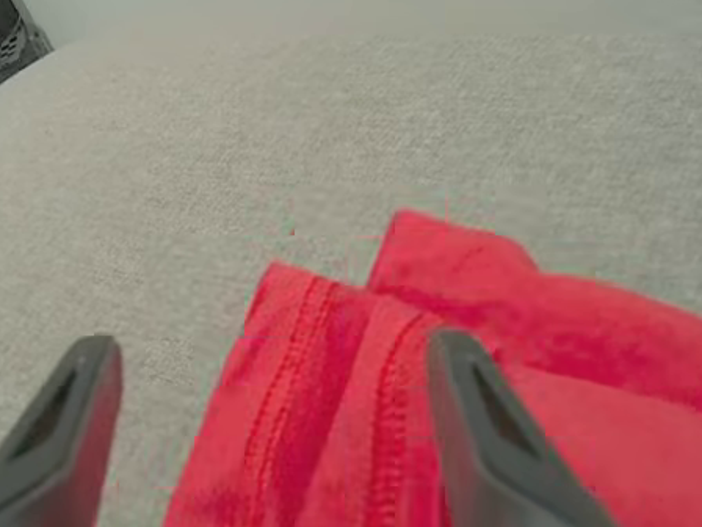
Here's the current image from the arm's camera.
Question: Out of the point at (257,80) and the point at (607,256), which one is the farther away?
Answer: The point at (257,80).

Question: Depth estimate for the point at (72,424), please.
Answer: 8.6 cm.

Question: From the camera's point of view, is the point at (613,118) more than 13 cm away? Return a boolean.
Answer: True

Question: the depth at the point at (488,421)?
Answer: 9.1 cm.

